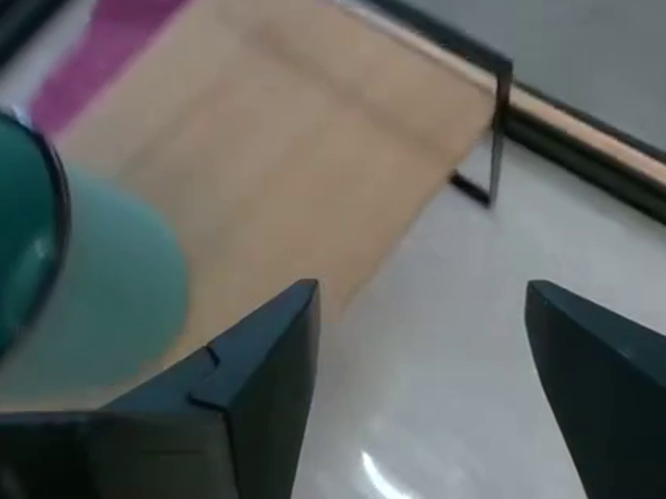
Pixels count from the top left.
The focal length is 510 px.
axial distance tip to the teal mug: 5 inches
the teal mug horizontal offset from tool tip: 7 inches to the left
